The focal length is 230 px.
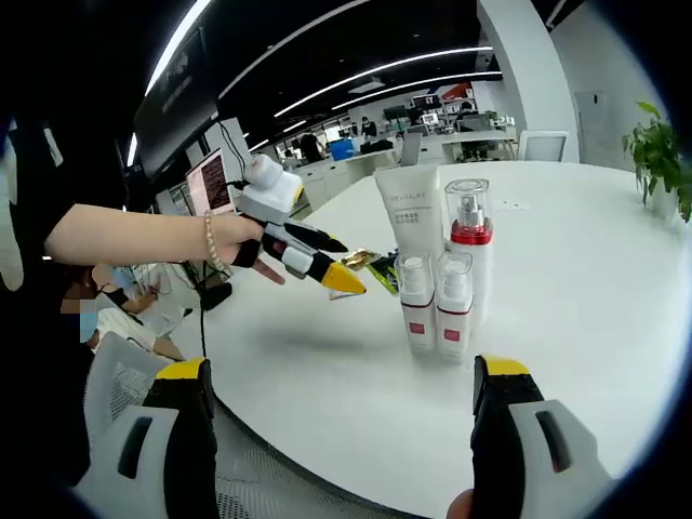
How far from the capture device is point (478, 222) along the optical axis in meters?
0.17

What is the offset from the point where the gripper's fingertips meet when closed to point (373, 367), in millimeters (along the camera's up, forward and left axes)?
(-68, 114, -24)

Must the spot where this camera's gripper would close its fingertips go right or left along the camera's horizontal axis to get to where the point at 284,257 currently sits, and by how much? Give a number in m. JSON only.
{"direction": "left", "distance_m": 0.074}

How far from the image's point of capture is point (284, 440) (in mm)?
182

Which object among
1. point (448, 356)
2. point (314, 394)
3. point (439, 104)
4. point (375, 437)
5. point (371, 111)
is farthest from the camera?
point (371, 111)

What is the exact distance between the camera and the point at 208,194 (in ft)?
2.38

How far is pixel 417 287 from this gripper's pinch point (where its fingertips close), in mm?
81

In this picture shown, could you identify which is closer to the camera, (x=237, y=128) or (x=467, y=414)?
(x=467, y=414)

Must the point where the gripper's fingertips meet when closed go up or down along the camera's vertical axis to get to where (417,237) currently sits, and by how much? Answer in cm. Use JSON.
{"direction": "up", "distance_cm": 7.7}

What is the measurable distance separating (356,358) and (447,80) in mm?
7279

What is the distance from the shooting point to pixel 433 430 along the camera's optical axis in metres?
0.15

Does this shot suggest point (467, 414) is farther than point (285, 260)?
No

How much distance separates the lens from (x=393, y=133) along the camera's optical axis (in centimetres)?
507.3

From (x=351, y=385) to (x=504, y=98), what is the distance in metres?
7.19

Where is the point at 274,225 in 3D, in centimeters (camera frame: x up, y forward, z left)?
(4.2, 26.4, 8.2)

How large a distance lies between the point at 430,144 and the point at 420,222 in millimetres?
2328

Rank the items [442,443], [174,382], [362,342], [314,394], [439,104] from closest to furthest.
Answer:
[174,382] < [442,443] < [314,394] < [362,342] < [439,104]

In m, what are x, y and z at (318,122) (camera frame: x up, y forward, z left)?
(3.592, 5.181, 0.631)

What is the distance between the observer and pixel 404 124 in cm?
488.1

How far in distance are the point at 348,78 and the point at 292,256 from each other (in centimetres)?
552.5

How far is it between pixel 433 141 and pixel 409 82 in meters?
4.44

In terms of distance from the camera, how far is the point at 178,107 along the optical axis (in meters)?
0.46

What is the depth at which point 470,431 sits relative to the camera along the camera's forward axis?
13.4cm

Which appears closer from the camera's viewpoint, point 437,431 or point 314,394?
point 437,431

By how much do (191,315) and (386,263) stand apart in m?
0.51

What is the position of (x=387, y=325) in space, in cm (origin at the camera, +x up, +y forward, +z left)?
(-8.7, 28.9, -5.9)

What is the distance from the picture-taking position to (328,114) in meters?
5.12
